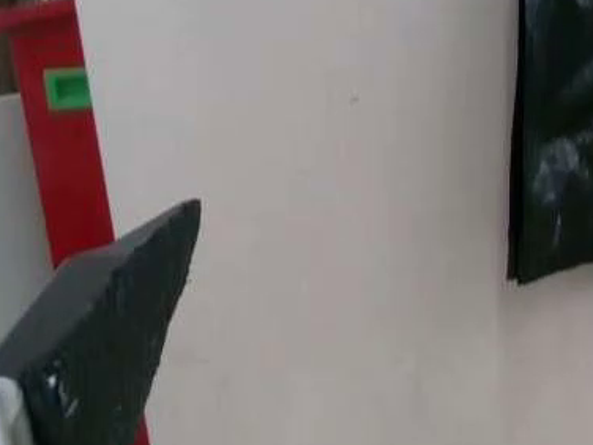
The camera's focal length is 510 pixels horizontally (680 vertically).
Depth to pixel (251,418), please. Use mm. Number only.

625

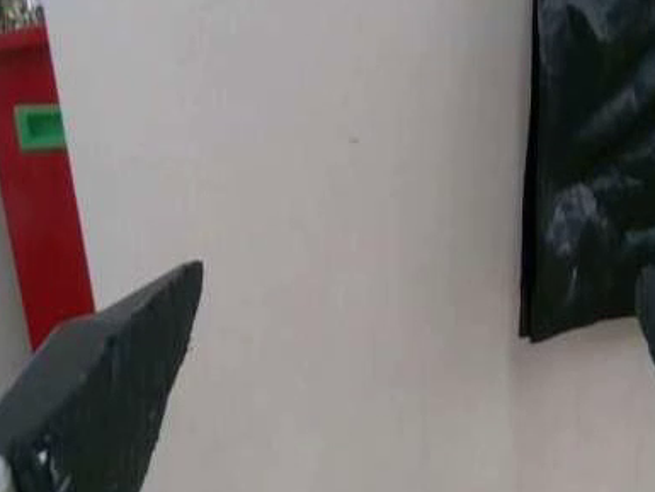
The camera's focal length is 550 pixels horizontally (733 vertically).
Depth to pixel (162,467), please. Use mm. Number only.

609

